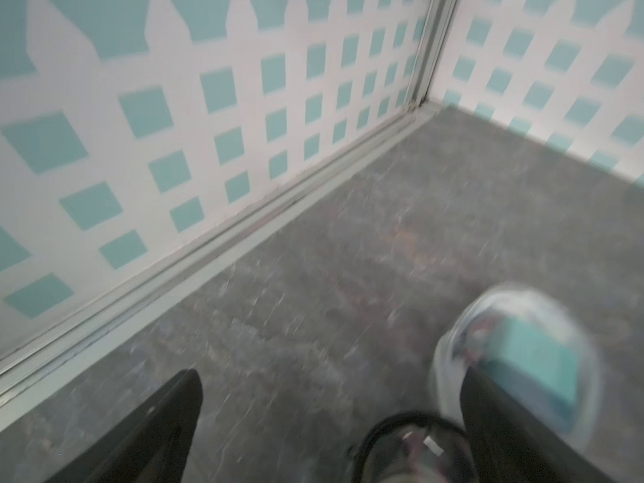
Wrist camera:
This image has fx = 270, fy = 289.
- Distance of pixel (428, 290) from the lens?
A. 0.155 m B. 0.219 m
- B. 0.219 m
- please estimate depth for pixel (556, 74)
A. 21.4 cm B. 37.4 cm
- B. 37.4 cm
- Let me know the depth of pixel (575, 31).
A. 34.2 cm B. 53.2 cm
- A. 34.2 cm
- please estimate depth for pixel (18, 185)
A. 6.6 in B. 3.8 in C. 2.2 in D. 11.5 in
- A. 6.6 in
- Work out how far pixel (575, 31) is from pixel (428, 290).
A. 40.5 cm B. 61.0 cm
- A. 40.5 cm
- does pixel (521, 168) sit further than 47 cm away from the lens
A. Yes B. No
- B. No
